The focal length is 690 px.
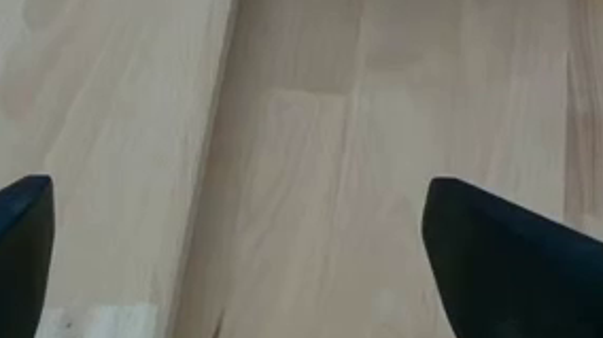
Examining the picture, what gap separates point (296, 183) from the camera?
32.8cm

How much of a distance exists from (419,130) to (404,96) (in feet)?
0.059

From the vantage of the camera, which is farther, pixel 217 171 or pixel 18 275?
pixel 217 171

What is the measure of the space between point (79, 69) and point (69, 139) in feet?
0.112

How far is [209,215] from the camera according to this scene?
325mm

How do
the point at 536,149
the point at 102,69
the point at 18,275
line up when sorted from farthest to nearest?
1. the point at 536,149
2. the point at 102,69
3. the point at 18,275

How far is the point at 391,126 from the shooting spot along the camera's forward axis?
1.092 ft

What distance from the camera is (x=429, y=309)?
309mm

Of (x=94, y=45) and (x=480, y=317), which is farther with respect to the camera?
(x=94, y=45)

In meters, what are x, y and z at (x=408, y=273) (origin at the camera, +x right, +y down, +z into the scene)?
(0.044, 0.044, 0.314)

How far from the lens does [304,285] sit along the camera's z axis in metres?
0.314

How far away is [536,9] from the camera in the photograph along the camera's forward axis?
0.346 metres

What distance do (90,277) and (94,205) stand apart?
3.0cm

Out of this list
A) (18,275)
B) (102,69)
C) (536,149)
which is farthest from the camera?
(536,149)

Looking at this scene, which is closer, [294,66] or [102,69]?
[102,69]

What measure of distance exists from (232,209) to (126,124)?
0.217 feet

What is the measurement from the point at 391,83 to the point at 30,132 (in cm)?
17.1

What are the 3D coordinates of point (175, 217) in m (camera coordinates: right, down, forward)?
(-0.052, 0.020, 0.280)

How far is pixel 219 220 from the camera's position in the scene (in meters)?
0.324

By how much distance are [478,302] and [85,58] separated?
0.249 m

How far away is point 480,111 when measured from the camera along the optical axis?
33.3 centimetres

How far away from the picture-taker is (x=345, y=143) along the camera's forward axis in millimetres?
332

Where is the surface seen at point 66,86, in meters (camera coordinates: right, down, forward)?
(-0.107, -0.037, 0.300)
